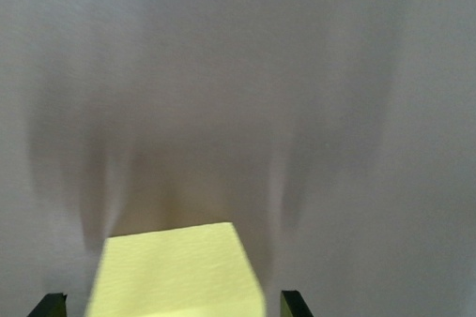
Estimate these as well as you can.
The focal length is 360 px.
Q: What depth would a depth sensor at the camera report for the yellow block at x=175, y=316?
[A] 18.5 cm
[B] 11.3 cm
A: B
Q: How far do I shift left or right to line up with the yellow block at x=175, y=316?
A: right: 0.3 cm
